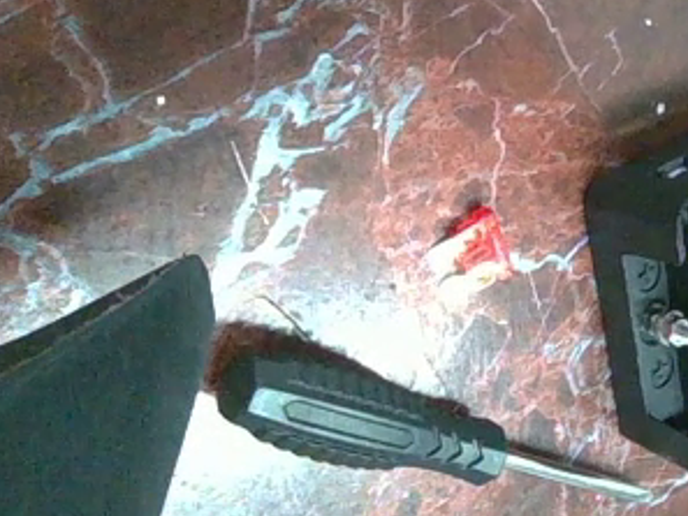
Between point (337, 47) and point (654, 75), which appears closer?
point (337, 47)

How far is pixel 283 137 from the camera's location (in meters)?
0.188

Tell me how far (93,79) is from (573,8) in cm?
11.7

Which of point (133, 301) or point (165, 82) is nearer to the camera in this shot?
point (133, 301)

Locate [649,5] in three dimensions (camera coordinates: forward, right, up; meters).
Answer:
(0.231, 0.082, 0.068)

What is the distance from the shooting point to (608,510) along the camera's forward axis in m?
0.268

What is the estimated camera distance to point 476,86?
0.684ft

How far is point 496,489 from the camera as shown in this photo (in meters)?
0.242

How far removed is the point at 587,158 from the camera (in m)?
0.231

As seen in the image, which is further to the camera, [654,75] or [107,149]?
[654,75]

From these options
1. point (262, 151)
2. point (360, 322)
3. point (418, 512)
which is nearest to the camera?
point (262, 151)

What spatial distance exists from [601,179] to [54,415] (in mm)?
165

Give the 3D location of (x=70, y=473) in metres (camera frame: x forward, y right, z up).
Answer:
(0.110, -0.030, -0.024)

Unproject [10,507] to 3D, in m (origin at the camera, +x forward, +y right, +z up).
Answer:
(0.098, -0.032, -0.024)

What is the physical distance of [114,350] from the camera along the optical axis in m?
0.120

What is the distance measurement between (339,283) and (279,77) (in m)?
0.047

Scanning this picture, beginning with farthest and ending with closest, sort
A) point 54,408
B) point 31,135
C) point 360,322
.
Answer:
point 360,322 > point 31,135 > point 54,408

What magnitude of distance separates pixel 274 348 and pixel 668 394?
11.9 centimetres

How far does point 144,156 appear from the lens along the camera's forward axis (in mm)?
175

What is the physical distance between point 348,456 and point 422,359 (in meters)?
0.033

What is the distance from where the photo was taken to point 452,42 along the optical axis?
202 mm

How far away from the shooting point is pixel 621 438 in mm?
265

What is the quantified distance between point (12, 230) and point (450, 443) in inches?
4.07
